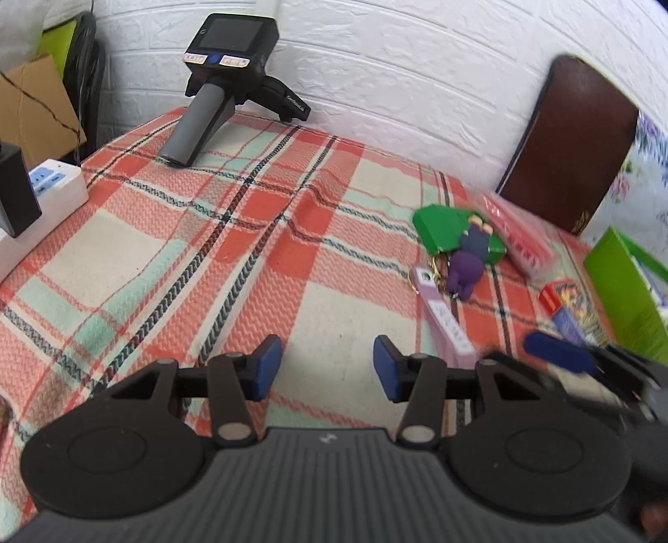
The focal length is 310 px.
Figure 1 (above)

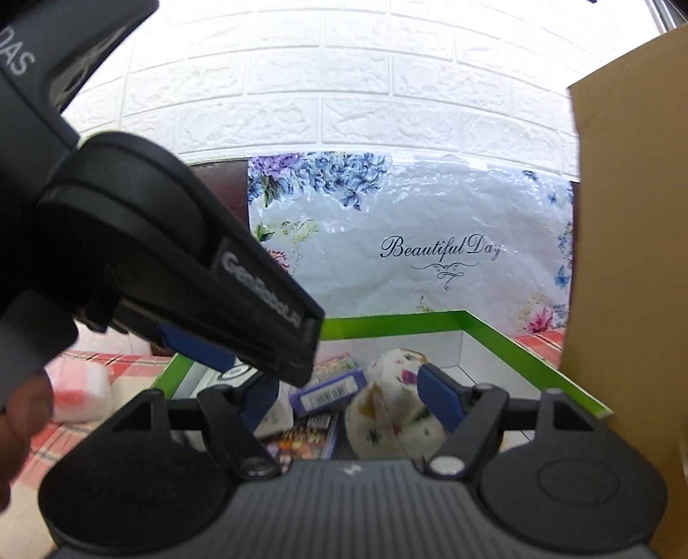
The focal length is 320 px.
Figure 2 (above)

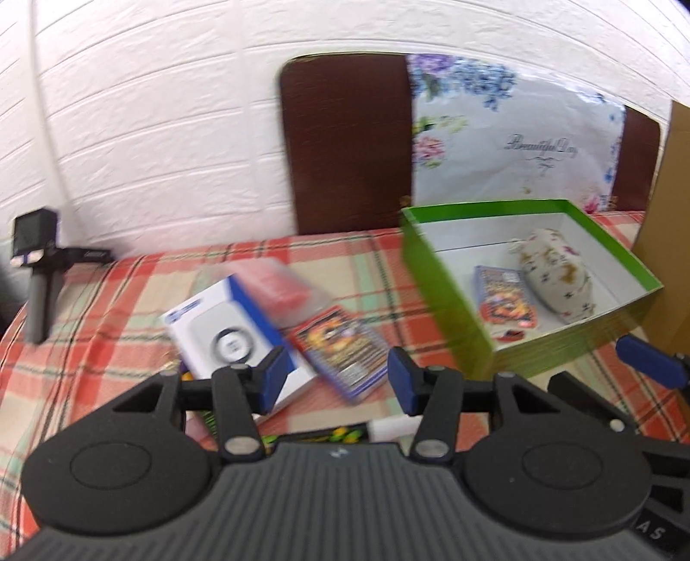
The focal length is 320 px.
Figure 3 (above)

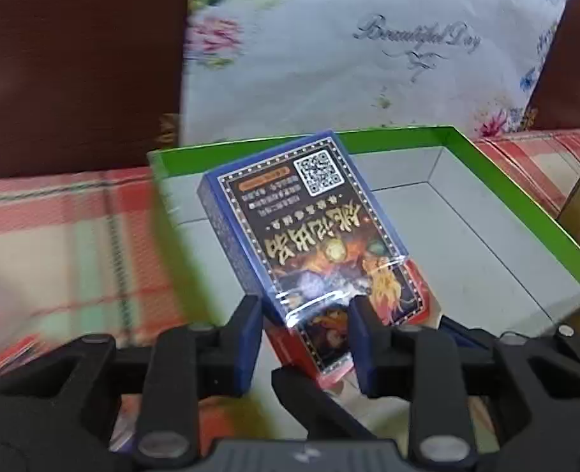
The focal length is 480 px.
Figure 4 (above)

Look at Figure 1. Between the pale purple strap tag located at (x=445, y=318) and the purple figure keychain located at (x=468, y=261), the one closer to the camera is the pale purple strap tag.
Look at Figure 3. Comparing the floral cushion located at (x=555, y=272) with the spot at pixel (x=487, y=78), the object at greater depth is the spot at pixel (x=487, y=78).
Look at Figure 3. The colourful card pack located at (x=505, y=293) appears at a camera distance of 30.3 centimetres.
